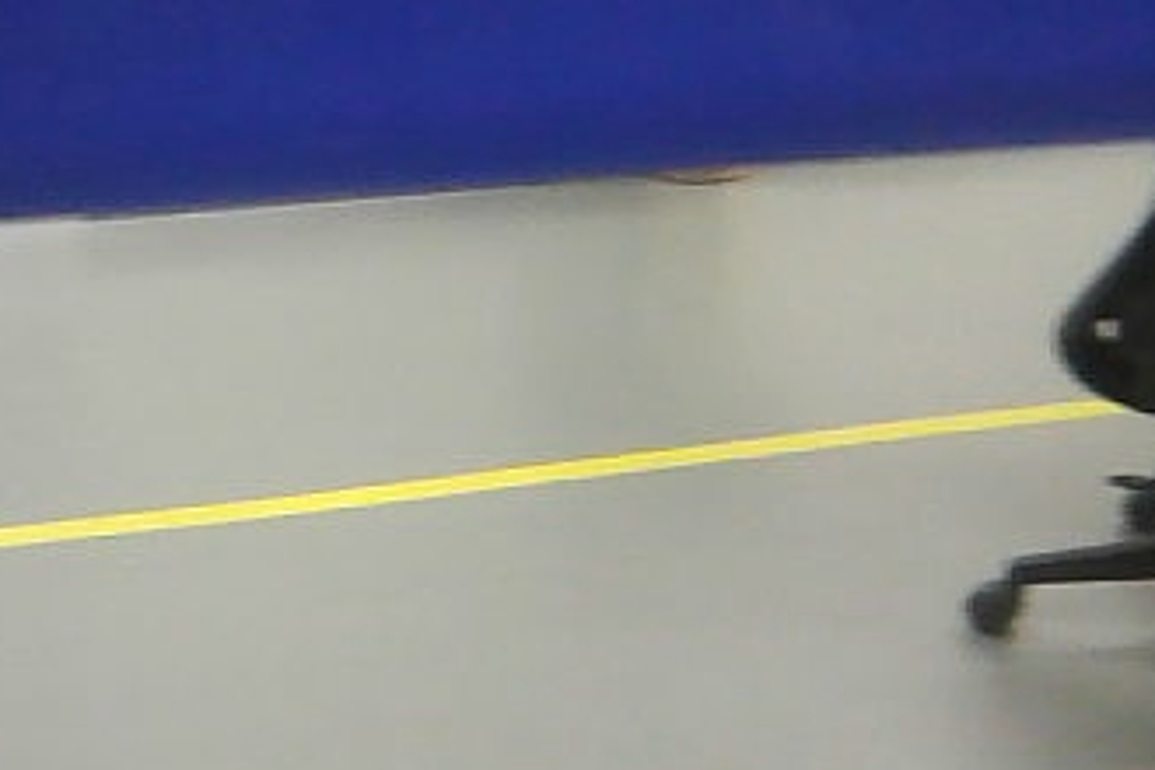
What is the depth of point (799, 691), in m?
1.859
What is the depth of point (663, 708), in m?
1.794
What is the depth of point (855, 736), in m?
1.736
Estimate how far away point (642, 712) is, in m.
1.815
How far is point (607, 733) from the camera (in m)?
1.804
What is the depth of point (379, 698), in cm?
185.2
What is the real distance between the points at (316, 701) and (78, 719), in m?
0.253
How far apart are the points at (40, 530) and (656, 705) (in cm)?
86.6
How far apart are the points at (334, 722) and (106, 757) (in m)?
0.240
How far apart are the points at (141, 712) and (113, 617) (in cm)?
21.4
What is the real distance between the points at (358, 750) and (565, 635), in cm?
30.8
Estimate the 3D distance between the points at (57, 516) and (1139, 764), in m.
1.322
